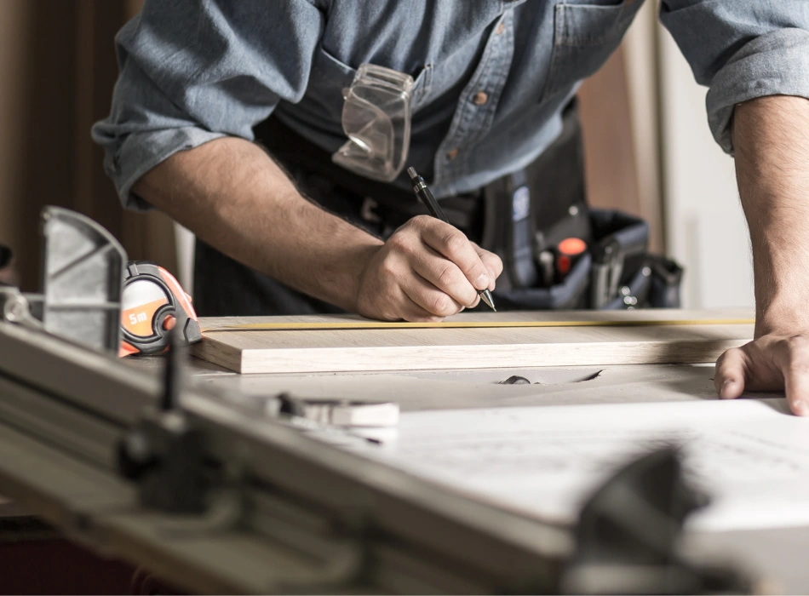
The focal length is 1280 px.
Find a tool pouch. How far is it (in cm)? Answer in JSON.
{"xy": [560, 218], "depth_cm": 154.0}
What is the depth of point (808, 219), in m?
1.071
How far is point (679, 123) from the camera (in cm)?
228.1
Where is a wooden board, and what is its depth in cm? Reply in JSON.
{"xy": [470, 343], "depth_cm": 99.3}
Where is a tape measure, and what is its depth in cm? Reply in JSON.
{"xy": [457, 323], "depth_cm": 110.5}
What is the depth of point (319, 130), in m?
1.358
